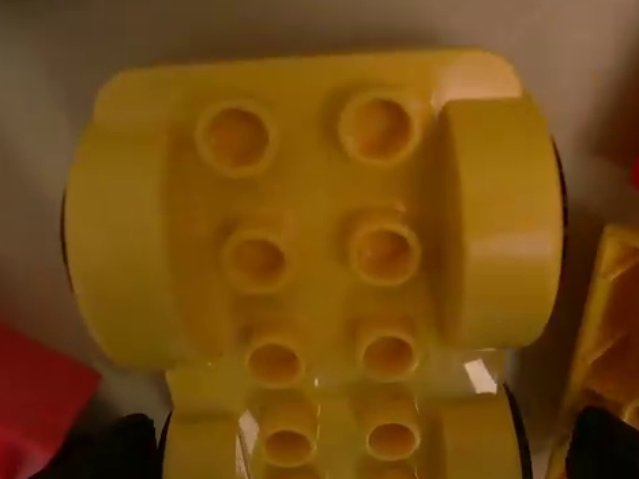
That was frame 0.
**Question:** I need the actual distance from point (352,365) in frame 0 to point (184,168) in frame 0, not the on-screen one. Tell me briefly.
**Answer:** It's about 0.034 m.

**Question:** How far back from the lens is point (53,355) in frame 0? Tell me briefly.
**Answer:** It's 0.106 m away.

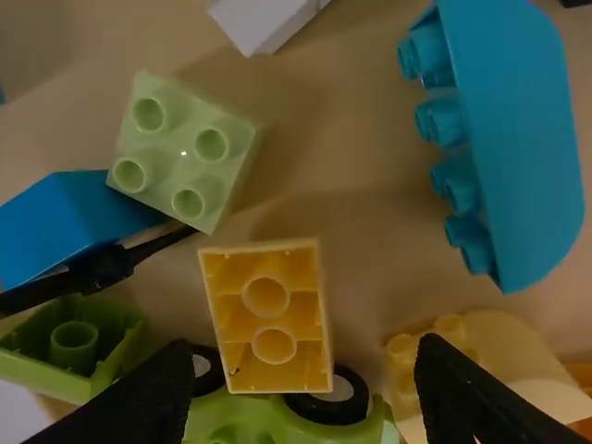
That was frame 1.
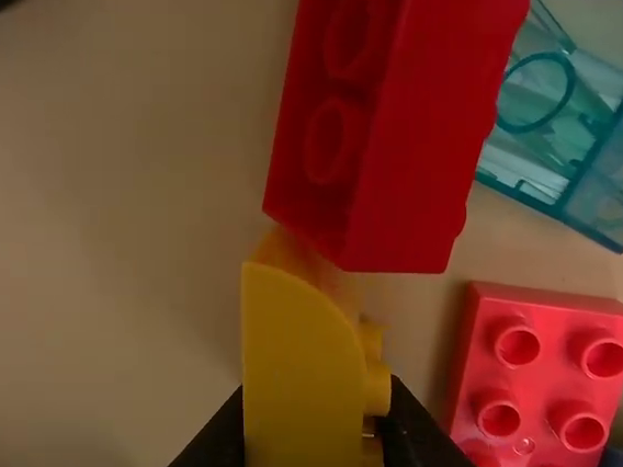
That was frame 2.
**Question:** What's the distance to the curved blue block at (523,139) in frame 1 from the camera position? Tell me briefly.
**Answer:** 0.071 m or so.

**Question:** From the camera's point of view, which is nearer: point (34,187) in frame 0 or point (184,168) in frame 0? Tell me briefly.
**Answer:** Looks like point (184,168) in frame 0.

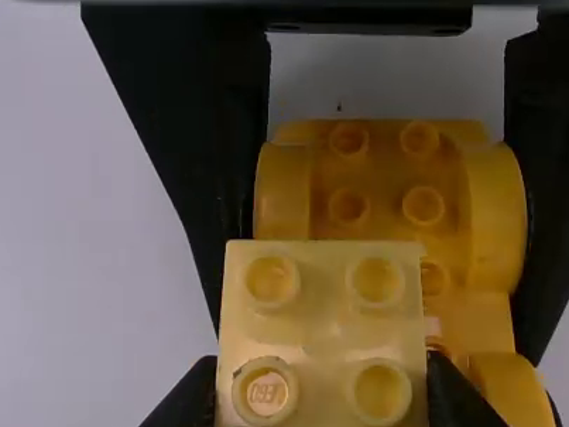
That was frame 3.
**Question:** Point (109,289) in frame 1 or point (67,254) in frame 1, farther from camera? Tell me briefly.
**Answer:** Farther: point (109,289) in frame 1

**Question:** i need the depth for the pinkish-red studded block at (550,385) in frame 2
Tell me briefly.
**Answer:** About 0.083 m.

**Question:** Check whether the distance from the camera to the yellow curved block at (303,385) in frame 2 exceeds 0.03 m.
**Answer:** Yes.

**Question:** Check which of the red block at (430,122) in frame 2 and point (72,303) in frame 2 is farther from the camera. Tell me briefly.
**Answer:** Point (72,303) in frame 2, it's more distant.

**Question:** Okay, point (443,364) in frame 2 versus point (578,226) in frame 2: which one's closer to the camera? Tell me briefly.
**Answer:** Point (578,226) in frame 2 is in front.

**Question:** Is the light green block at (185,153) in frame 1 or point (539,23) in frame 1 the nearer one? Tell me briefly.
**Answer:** Should be point (539,23) in frame 1.

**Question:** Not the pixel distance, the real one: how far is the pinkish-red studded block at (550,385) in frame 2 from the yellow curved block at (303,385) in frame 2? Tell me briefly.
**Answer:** It comes to 0.053 m.

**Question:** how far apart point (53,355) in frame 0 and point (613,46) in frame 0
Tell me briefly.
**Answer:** Straight line: 0.112 m.

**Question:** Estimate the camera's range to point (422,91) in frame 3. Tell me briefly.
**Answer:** The camera is 0.157 m from point (422,91) in frame 3.

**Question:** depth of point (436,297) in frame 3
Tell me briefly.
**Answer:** The camera is 0.107 m from point (436,297) in frame 3.

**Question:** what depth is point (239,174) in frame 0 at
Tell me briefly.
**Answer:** That's 0.062 m.

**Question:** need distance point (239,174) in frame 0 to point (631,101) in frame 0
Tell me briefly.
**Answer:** It's about 0.063 m.

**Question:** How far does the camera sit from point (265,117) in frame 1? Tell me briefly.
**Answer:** Maybe 0.105 m.

